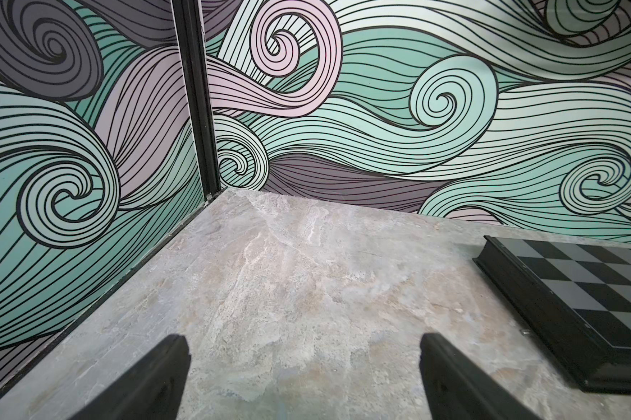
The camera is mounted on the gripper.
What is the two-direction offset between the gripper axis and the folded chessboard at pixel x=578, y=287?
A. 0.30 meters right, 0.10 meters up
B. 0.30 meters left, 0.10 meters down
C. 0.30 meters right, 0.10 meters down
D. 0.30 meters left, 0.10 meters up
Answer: C
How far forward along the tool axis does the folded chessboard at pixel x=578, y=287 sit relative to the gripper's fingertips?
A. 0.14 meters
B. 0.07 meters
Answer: A
